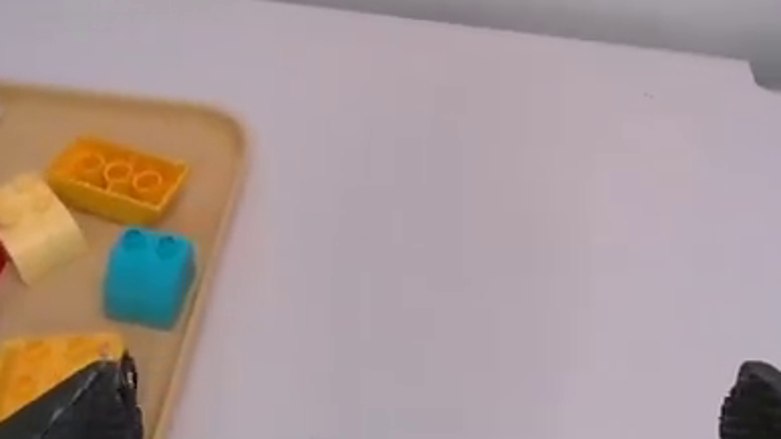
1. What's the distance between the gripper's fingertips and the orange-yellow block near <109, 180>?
approximately 33.4 centimeters
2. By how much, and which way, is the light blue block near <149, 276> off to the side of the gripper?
left 12.1 centimeters
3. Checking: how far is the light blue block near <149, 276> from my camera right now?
approximately 34.9 centimeters
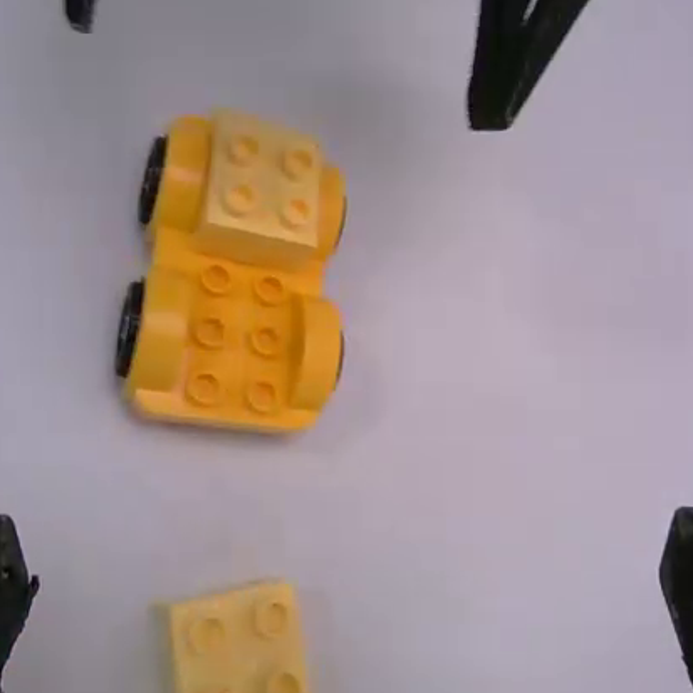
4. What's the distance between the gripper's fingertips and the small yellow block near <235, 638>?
approximately 8.3 centimeters
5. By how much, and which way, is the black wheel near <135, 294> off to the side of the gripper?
left 5.5 centimeters
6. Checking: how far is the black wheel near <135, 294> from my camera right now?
approximately 17.3 centimeters
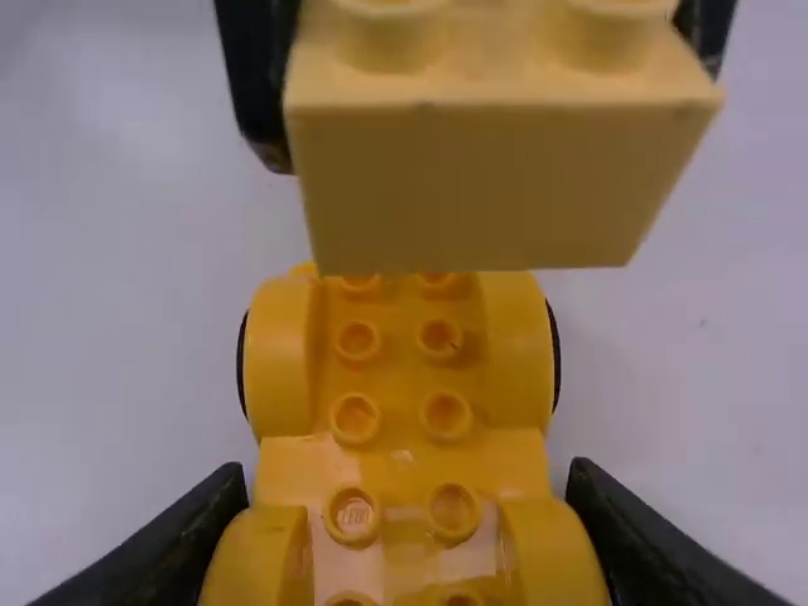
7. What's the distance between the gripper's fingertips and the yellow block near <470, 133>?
approximately 7.5 centimeters
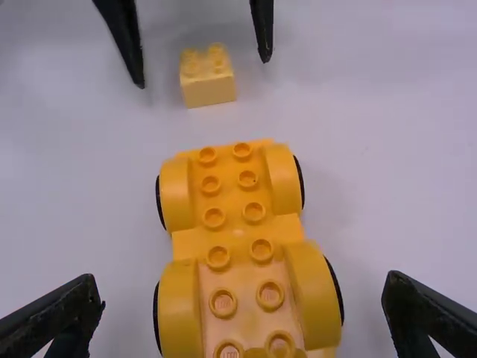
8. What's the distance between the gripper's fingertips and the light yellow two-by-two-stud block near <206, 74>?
approximately 13.0 centimeters
